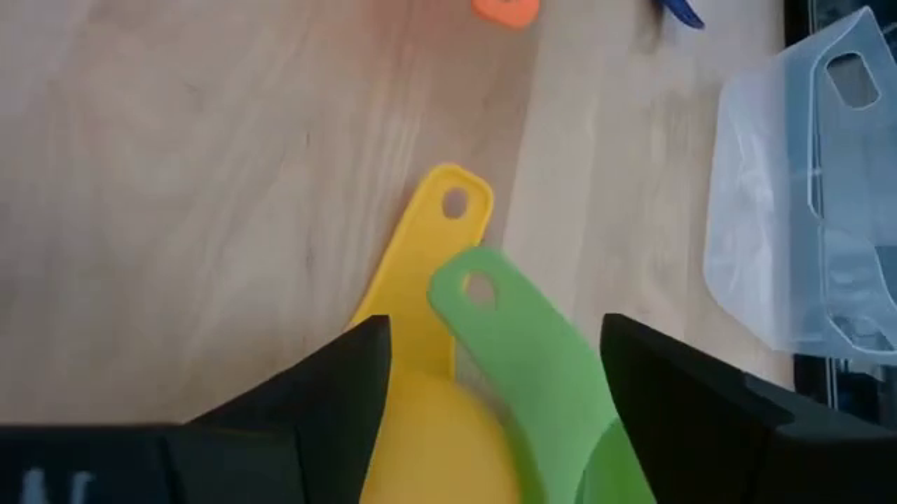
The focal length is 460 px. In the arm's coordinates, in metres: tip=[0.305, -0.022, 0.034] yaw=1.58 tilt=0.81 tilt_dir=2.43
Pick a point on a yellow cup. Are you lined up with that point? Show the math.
Yellow cup: pixel (421, 280)
Going straight down, the gripper lands at: (414, 337)
Error right in the image ≈ 0.002 m
Error up in the image ≈ 0.018 m
Image right, in the arm's axes = (cos(yaw), sin(yaw)) = (cos(1.58), sin(1.58)) = (-0.009, 1.000)
Image up, in the arm's axes = (-sin(yaw), cos(yaw)) = (-1.000, -0.009)
Move = error right × image right + error up × image up = 0.002 × (-0.009, 1.000) + 0.018 × (-1.000, -0.009) = (-0.018, 0.002) m
Target = tip + move = (0.305, -0.022) + (-0.018, 0.002) = (0.287, -0.020) m
Distance to move = √((-0.018)² + 0.002²) = 0.018 m
Lined up (within 0.02 m)? 0.018 < 0.02, so yes
